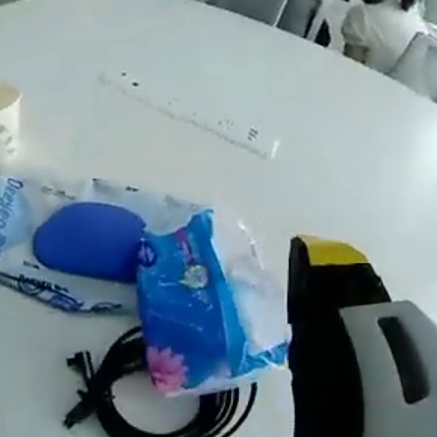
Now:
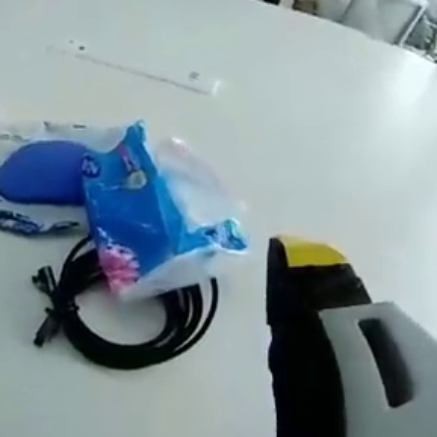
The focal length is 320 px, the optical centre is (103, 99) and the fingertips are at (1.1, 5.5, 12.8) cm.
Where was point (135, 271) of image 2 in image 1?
[183, 376]
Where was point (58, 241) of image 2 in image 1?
[98, 322]
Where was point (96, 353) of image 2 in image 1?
out of view
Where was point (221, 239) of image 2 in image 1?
[275, 358]
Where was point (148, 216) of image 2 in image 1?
[206, 323]
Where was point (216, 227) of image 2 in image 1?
[274, 349]
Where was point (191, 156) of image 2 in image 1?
[260, 264]
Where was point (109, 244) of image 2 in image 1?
[160, 346]
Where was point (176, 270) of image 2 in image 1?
[227, 384]
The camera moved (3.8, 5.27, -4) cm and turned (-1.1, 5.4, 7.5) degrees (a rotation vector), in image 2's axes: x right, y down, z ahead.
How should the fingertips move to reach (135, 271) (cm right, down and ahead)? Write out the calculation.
Same point in image 1: (183, 376)
Lens distortion: too large to triangulate
Depth by eye ≈ 18.3 cm
Right of the camera ≈ 2.0 cm
Down from the camera ≈ 11.0 cm
Offset = (right, down, depth) - fingertips = (2.0, 11.0, 18.3) - (1.1, 5.5, 12.8) = (0.9, 5.5, 5.5) cm
Between the fingers? no
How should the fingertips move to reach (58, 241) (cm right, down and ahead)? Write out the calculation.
Same point in image 1: (98, 322)
Lens distortion: too large to triangulate
Depth by eye ≈ 25.9 cm
Right of the camera ≈ -4.0 cm
Down from the camera ≈ 12.4 cm
Offset = (right, down, depth) - fingertips = (-4.0, 12.4, 25.9) - (1.1, 5.5, 12.8) = (-5.1, 6.9, 13.1) cm
Between the fingers? no
